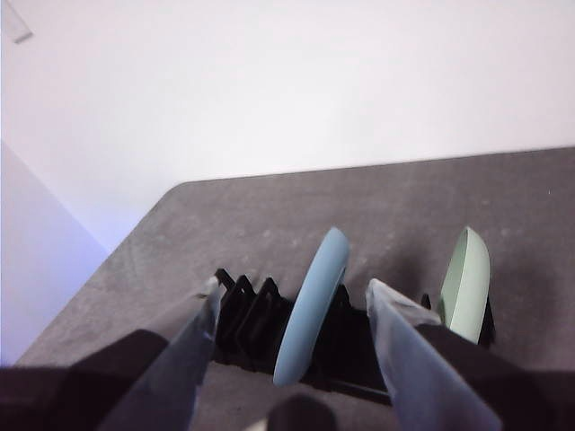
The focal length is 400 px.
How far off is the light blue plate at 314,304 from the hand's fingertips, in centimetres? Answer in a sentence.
From the fingertips, the distance to the light blue plate at 314,304 comes to 28.0 centimetres.
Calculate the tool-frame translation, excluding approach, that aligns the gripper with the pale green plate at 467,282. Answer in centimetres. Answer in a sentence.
The alignment correction needed for the pale green plate at 467,282 in the gripper's own frame is 14.1 centimetres to the right and 9.9 centimetres down.
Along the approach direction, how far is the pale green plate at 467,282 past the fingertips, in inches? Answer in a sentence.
The forward offset of the pale green plate at 467,282 from the gripper's fingertips along the tool axis is 6.8 inches.
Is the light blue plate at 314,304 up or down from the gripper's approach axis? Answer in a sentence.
For pointing at the light blue plate at 314,304, the required vertical shift in gripper coordinates is down.
